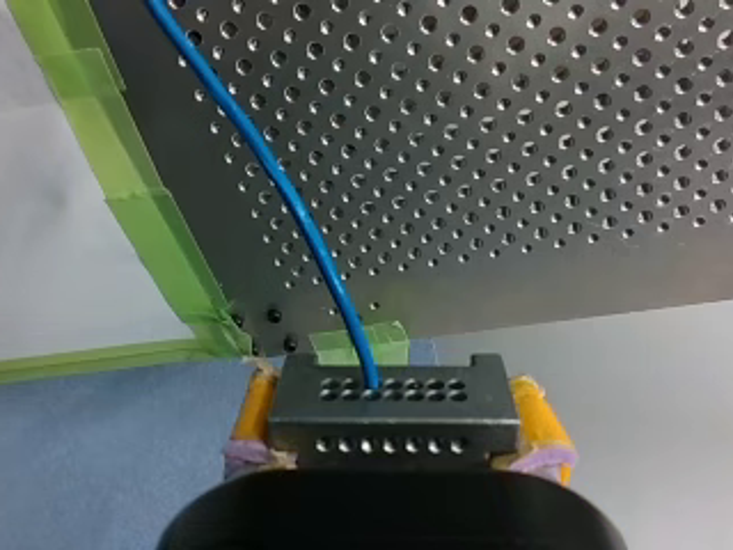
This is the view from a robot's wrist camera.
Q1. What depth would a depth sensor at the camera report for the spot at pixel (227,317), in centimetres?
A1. It's 49.7 cm away.

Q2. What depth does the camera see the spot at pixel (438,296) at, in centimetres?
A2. Roughly 46.7 cm.

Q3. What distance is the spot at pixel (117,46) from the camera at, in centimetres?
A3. Looks like 37.3 cm.

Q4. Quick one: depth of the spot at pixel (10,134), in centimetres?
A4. It's roughly 41.9 cm from the lens.

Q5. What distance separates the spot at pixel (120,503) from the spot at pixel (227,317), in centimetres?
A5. Around 30.3 cm.

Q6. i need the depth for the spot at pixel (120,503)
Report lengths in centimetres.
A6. Around 68.2 cm.

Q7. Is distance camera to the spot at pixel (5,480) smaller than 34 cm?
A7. no

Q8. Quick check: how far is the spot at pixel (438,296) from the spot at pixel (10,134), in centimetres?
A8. About 28.2 cm, straight-line.

